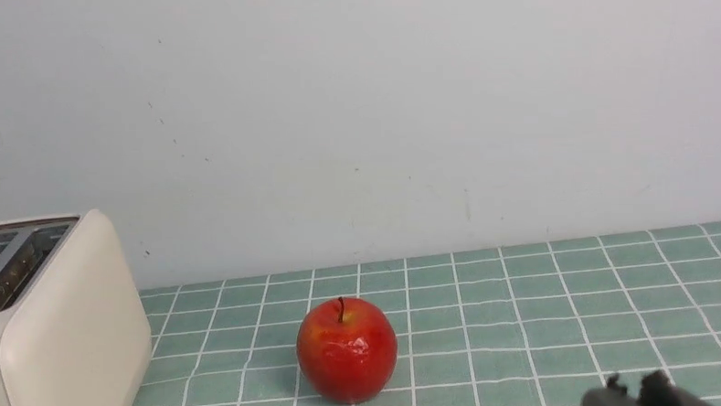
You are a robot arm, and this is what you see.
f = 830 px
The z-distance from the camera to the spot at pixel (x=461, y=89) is 79.6 cm.
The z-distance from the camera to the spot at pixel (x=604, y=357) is 69.6 cm.
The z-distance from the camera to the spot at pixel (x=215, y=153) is 81.6 cm.
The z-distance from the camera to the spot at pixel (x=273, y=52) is 77.1 cm.
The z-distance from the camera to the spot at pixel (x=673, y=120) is 82.2 cm.
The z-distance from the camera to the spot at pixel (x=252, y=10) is 75.2 cm.
